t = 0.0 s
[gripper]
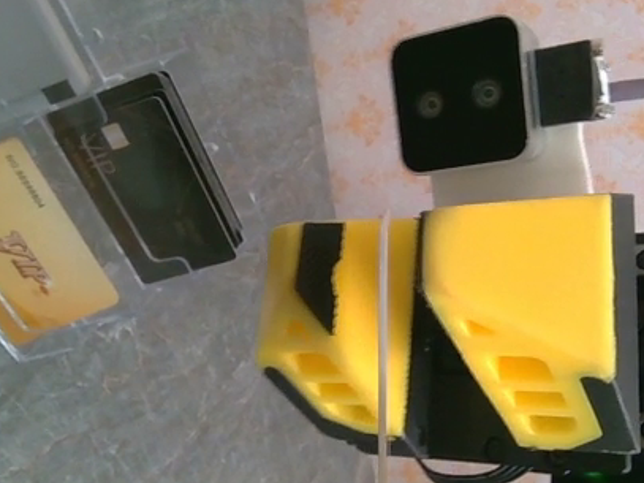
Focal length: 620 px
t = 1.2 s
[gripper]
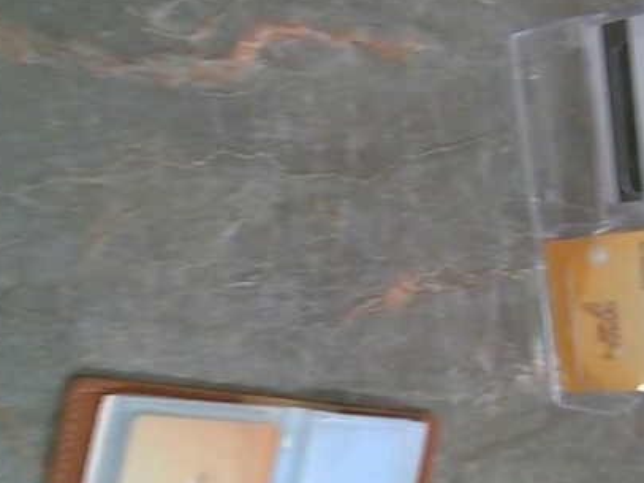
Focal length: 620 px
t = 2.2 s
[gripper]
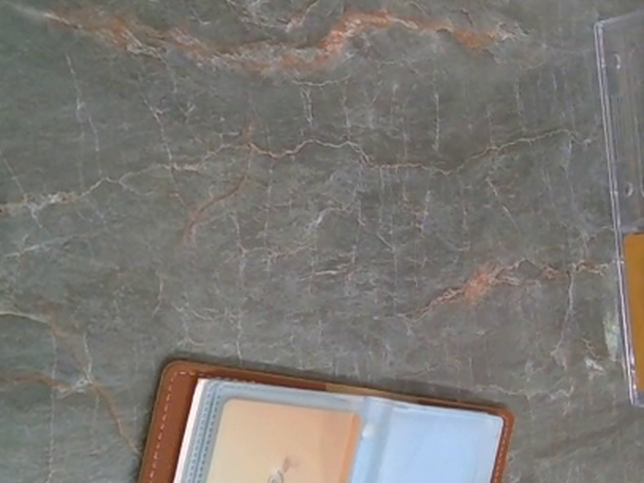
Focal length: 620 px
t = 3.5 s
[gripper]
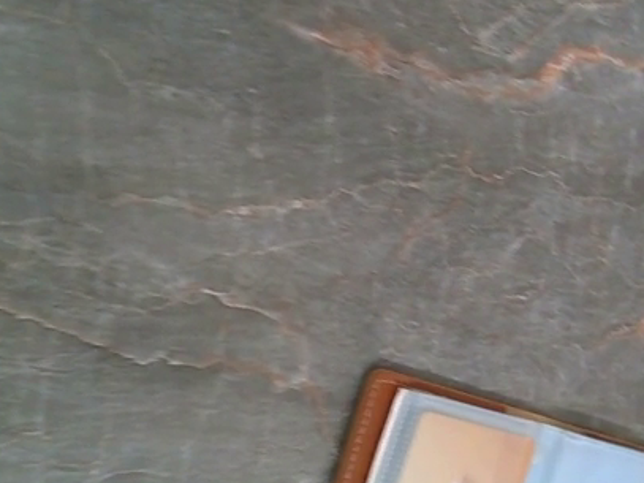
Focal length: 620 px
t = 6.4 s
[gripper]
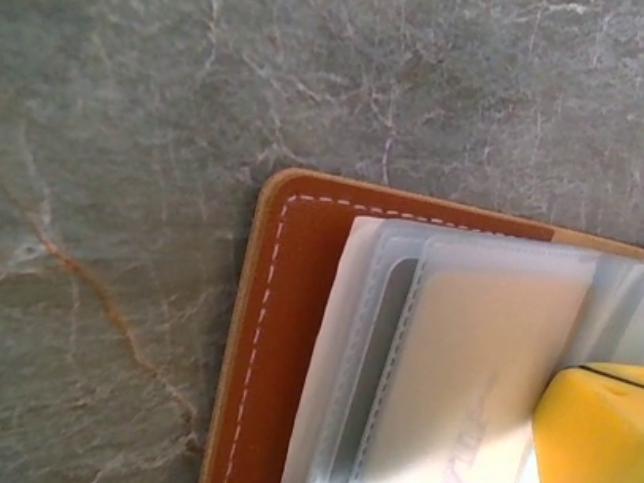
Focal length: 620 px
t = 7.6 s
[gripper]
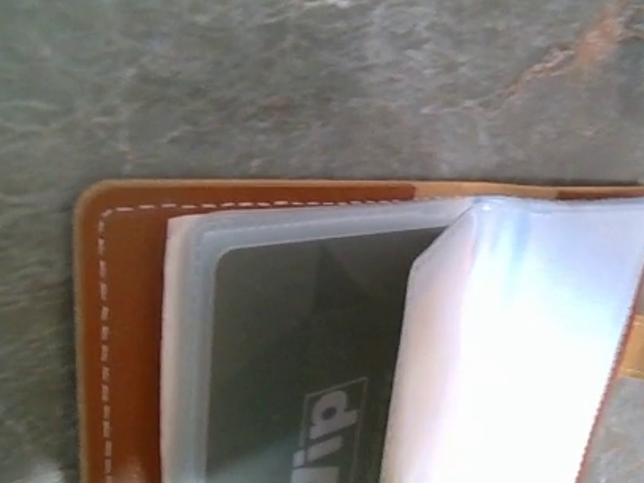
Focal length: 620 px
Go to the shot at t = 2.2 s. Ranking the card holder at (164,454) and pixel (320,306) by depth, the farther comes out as pixel (320,306).
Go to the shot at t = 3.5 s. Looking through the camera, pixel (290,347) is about 19 centimetres away.
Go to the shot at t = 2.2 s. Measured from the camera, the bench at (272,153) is 21 centimetres away.
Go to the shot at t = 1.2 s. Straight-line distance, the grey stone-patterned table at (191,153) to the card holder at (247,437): 10 centimetres.
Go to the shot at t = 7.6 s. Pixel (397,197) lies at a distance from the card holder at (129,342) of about 5 centimetres.
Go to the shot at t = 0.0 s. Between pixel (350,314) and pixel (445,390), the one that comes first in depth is pixel (350,314).
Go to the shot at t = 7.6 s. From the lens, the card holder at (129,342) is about 9 centimetres away.
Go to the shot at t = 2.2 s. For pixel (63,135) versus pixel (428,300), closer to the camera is pixel (63,135).
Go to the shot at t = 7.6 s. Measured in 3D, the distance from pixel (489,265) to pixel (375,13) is 5 centimetres.
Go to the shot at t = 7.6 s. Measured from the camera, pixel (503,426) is 15 centimetres away.
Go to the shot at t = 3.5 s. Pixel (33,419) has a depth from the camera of 16 centimetres.
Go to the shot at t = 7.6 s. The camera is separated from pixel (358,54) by 10 centimetres.
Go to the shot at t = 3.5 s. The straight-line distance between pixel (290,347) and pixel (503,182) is 9 centimetres.
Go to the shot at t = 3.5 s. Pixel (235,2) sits 18 centimetres from the camera.
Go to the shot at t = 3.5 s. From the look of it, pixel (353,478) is 19 centimetres from the camera.
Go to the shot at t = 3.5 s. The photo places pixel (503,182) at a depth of 22 centimetres.
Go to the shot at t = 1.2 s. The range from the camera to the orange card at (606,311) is 30 centimetres.
